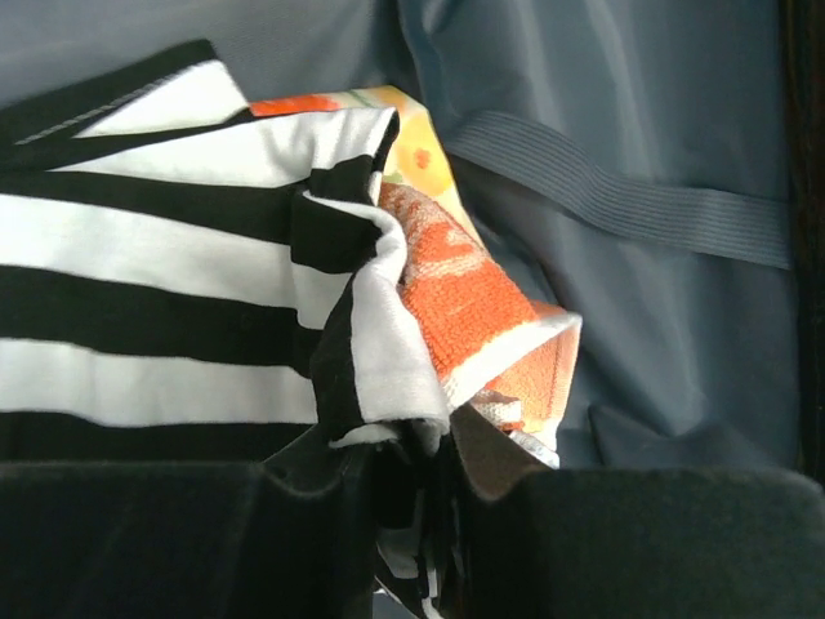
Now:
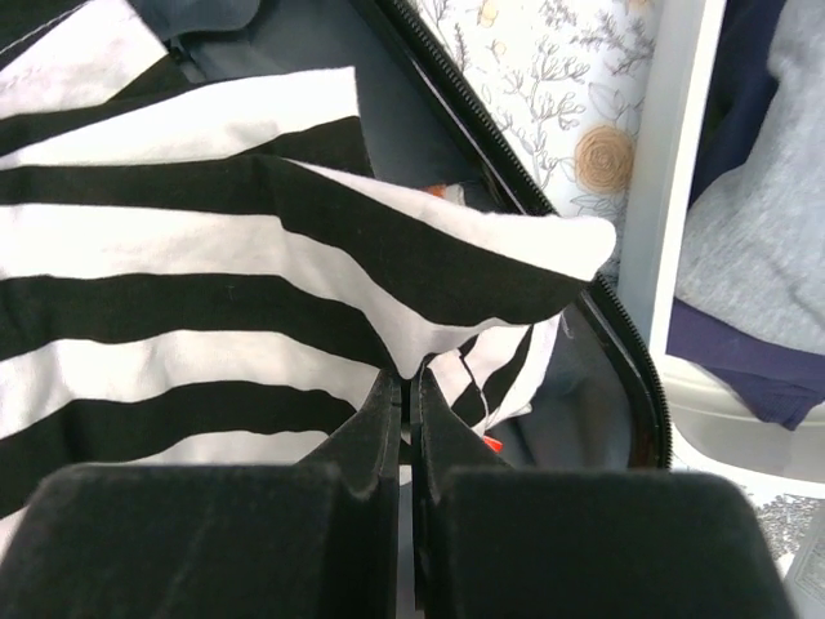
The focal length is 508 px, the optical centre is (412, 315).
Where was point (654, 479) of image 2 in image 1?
on the gripper
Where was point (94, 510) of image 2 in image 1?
on the gripper
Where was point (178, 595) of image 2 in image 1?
on the gripper
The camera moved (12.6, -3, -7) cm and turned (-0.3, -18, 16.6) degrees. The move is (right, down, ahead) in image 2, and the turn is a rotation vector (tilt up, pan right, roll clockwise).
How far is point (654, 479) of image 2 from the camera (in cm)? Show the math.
Match in image 1: it moves with the camera, so can't triangulate
Depth by eye ≈ 3.4 cm
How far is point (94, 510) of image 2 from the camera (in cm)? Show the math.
Match in image 1: it moves with the camera, so can't triangulate
Depth by eye ≈ 3.2 cm
